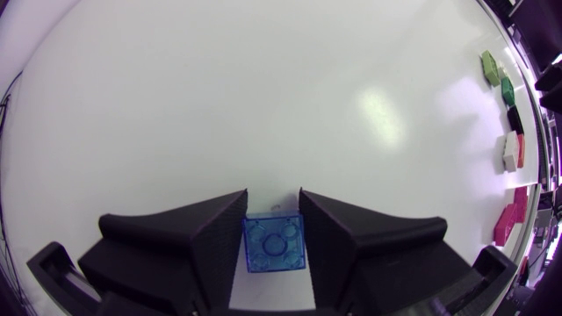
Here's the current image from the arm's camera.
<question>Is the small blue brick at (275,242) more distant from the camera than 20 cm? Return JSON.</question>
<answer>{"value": false}</answer>
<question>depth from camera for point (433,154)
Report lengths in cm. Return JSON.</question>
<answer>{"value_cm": 12.5}</answer>
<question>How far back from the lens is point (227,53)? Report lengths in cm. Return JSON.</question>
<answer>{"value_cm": 13.3}</answer>
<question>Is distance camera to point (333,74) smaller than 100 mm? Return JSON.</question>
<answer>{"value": false}</answer>
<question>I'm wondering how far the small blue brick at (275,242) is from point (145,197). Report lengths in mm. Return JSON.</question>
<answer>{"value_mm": 88}</answer>
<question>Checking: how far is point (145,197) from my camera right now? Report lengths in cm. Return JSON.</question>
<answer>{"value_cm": 10.9}</answer>
